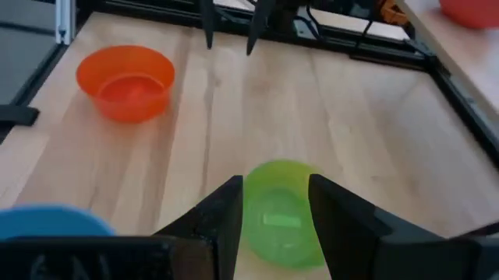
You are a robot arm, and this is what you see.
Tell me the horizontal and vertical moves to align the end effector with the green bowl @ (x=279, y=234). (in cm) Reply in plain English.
2.1 cm right and 13.6 cm down, roughly.
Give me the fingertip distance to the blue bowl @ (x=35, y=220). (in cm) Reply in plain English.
About 19.1 cm.
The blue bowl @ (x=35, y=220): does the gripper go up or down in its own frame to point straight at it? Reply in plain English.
The gripper should go down.
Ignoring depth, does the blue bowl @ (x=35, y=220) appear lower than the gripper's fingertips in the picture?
Yes.
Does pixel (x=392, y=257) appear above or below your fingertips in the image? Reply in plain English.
Pixel (x=392, y=257) appears below the fingertips in the image.
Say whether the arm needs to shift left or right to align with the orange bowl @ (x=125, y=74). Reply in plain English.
For the orange bowl @ (x=125, y=74), it's left.
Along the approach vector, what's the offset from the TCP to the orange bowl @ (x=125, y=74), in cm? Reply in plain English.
Around 27.7 cm to go.
